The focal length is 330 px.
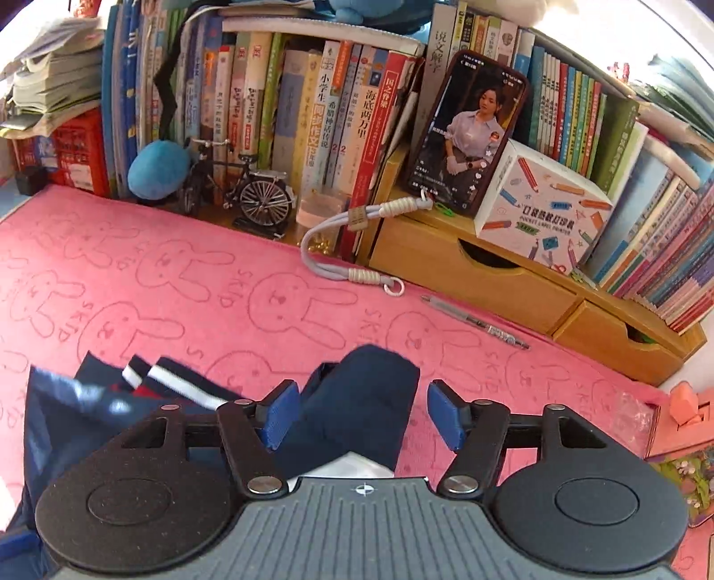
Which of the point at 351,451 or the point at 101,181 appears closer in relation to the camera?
the point at 351,451

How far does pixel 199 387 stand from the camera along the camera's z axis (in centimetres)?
19.3

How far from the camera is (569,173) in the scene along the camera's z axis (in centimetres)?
26.0

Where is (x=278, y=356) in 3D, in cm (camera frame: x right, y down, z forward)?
(-7.3, 4.1, 27.6)

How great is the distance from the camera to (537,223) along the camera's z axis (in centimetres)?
28.1

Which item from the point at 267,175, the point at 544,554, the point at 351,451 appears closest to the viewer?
the point at 544,554

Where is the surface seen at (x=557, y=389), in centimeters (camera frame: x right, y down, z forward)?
(21.4, 9.0, 32.1)

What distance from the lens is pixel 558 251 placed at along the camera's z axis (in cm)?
29.3

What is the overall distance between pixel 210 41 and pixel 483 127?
299 millimetres

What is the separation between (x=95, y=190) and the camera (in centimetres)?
33.6

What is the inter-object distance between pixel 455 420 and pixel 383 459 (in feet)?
0.345

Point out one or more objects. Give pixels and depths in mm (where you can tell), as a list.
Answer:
- looped cord (330,267)
- pink rabbit-print cloth (187,285): 297 mm
- pen (477,323): 351 mm

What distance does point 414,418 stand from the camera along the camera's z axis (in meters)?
0.266

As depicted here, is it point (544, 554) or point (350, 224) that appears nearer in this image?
point (544, 554)

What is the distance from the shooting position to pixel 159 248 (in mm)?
317

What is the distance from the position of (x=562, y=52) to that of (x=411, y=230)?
0.839 ft

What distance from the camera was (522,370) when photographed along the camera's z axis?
12.94 inches

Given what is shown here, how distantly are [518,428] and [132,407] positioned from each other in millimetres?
186
